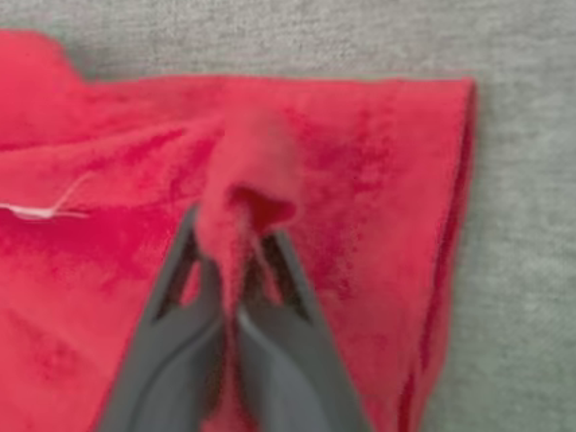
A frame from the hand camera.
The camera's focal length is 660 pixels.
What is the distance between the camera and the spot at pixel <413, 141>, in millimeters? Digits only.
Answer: 124
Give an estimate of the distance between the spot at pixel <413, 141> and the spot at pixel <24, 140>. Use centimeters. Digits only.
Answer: 8.8
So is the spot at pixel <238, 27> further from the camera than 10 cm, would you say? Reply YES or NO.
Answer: YES.
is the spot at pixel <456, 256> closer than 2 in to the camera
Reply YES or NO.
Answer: NO.
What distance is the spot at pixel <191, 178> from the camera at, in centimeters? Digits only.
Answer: 12.9
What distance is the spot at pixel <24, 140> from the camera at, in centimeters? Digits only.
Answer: 14.9
